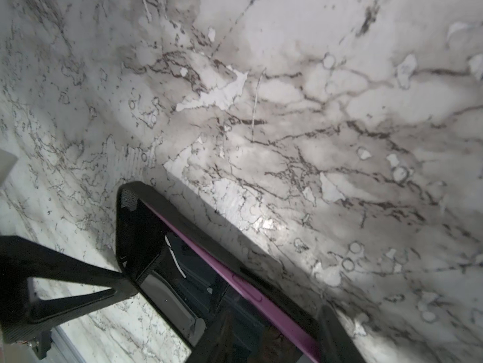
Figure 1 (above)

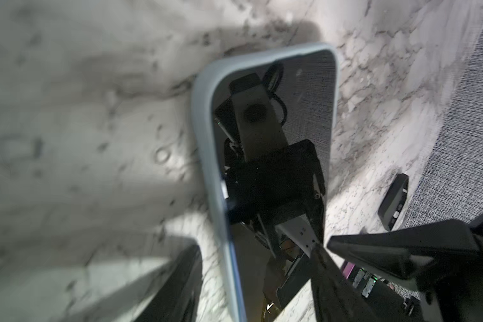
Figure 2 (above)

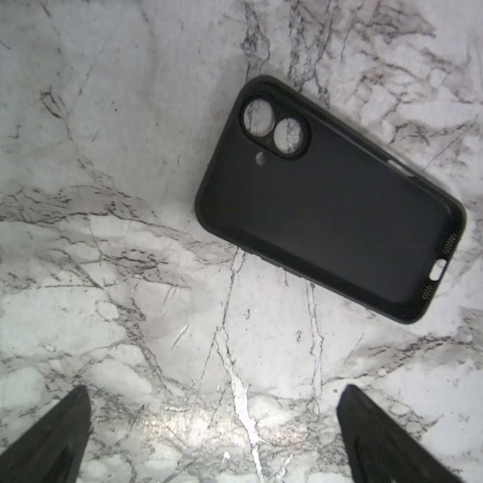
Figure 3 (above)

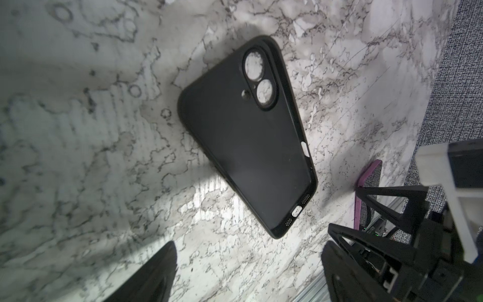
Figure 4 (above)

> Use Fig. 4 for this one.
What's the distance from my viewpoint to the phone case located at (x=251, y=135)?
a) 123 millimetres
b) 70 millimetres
a) 123 millimetres
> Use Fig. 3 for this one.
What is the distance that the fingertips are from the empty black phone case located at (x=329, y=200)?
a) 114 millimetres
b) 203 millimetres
a) 114 millimetres
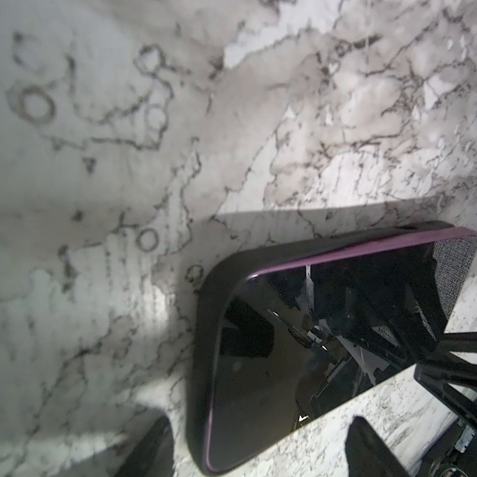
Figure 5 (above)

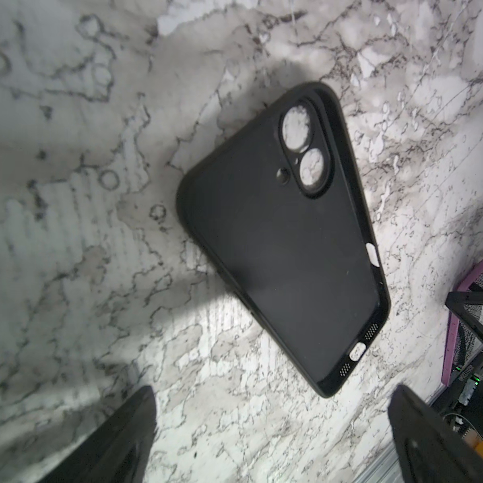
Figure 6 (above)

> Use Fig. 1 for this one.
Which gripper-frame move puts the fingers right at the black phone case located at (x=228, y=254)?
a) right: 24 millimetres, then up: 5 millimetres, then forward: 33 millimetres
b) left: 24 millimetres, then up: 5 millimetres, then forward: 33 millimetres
b) left: 24 millimetres, then up: 5 millimetres, then forward: 33 millimetres
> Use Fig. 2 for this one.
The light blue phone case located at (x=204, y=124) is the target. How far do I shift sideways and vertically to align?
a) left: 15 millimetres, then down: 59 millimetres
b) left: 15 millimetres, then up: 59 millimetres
b) left: 15 millimetres, then up: 59 millimetres
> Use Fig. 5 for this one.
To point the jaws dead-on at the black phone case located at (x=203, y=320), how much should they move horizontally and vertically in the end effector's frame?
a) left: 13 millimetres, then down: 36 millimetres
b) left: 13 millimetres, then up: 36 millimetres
b) left: 13 millimetres, then up: 36 millimetres
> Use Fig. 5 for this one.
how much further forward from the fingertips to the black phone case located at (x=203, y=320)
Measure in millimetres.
7 millimetres
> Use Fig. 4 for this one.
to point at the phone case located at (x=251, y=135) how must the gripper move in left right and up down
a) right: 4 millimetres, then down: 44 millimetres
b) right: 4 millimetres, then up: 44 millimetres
b) right: 4 millimetres, then up: 44 millimetres
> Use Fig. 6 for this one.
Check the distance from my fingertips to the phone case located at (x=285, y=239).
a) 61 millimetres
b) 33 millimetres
a) 61 millimetres
